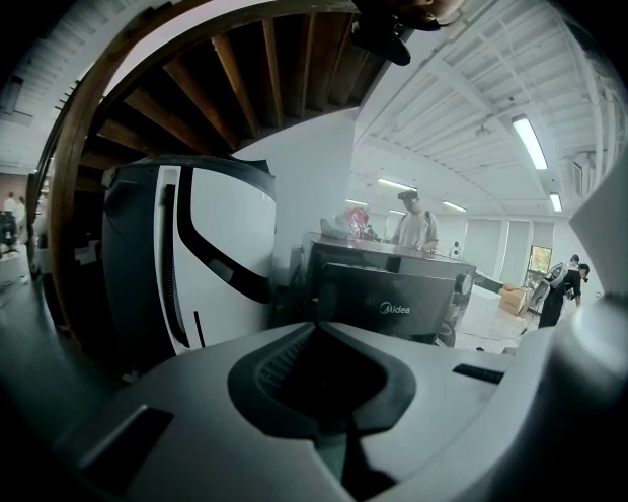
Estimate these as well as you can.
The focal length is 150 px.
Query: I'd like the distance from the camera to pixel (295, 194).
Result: about 168 centimeters
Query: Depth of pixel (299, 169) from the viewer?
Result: about 164 centimeters
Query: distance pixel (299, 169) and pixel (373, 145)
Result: about 146 centimeters
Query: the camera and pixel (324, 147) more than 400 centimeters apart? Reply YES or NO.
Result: NO
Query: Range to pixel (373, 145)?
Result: about 211 centimeters
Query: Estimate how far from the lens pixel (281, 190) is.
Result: about 165 centimeters
